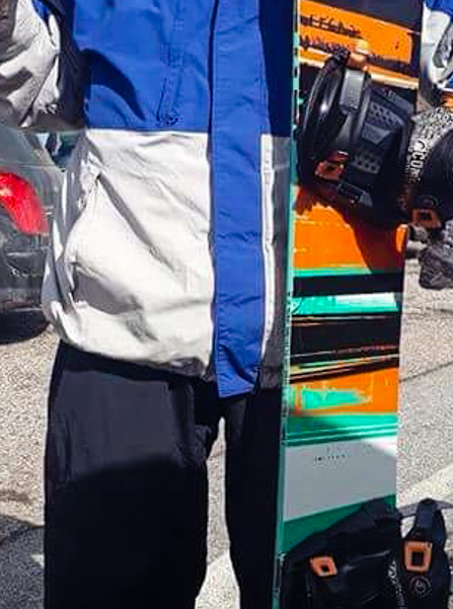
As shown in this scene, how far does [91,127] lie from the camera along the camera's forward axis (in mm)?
1643

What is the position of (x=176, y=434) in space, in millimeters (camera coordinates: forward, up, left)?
(1660, -227, 87)

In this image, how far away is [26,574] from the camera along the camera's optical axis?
302 centimetres

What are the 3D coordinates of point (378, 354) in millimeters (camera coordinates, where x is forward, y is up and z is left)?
(1768, -92, -283)

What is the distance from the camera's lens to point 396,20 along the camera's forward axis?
1723 millimetres

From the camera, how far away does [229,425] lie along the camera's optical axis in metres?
1.74

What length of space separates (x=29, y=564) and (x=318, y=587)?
174cm

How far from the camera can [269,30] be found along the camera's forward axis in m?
1.62

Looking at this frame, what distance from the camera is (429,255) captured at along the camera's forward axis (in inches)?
68.8

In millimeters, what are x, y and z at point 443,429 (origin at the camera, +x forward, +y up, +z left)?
(4576, -600, -1045)

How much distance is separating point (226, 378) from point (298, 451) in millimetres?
173

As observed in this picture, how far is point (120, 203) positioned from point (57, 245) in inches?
6.4

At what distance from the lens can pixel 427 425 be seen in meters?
4.63

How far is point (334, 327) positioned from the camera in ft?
5.47

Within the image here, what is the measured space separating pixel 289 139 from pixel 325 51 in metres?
0.16

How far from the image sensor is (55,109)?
5.88ft

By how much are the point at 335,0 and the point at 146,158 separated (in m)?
0.43

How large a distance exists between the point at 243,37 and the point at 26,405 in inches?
140
